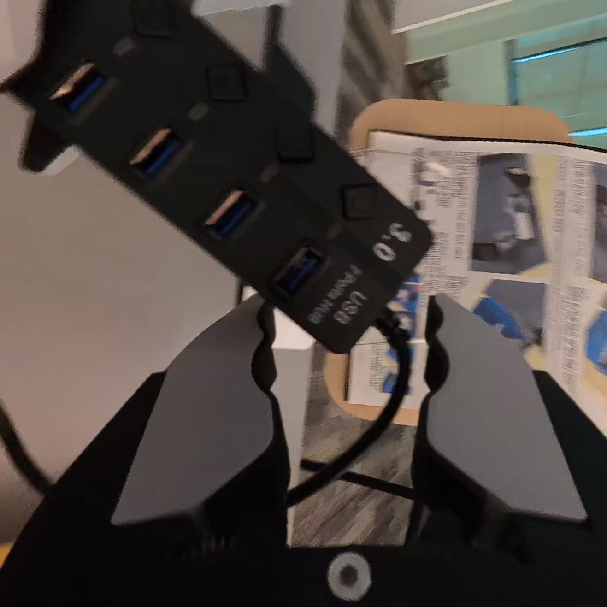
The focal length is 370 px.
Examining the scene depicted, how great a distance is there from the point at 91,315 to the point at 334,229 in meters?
0.274

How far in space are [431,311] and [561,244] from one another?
1.050 ft

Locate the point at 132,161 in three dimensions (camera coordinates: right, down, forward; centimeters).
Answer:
(-4.0, -3.4, 9.9)

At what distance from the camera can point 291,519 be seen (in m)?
0.522

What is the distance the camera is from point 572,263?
13.36 inches

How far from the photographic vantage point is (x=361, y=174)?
0.101 meters

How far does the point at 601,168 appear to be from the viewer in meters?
0.347

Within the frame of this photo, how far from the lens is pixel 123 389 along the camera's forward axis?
13.23 inches

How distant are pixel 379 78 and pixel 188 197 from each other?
307.2 centimetres

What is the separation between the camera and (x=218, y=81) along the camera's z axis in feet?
0.329

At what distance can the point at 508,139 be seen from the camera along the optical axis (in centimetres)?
36.8

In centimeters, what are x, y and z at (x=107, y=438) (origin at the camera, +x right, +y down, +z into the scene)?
(-3.8, 2.7, 8.0)

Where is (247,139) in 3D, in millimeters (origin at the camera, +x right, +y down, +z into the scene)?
(-13, -42, 100)

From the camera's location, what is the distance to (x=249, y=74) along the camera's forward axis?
10.1 centimetres

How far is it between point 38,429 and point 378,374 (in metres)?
0.270

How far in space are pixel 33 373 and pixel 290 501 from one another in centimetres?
24.6

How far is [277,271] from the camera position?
0.100 meters
